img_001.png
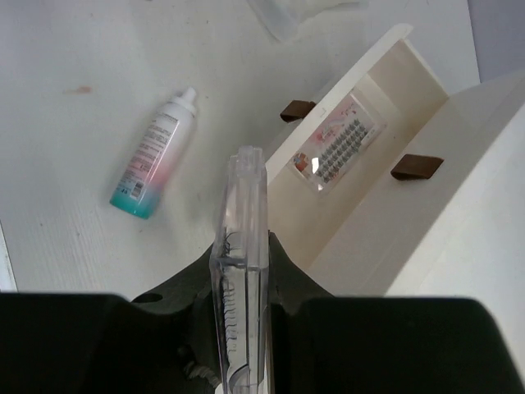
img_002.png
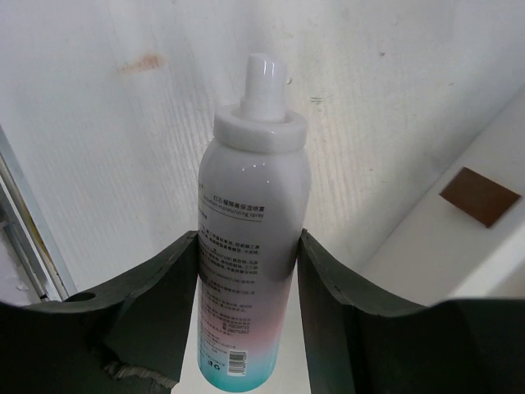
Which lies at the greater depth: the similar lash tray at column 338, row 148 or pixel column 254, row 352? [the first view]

The similar lash tray at column 338, row 148.

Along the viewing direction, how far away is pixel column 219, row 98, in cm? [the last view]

~19.7 cm.

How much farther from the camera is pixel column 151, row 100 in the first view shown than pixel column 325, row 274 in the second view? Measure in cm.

28.9 cm.

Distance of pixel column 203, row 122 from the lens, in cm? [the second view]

~20.2 cm.

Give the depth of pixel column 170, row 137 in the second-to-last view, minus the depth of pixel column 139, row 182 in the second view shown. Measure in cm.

12.9 cm.

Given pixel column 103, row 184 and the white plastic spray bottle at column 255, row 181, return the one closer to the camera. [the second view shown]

The white plastic spray bottle at column 255, row 181.

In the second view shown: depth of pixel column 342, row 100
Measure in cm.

~19.5 cm.

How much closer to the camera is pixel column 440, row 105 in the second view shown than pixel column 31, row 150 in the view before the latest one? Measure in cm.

15.2 cm.

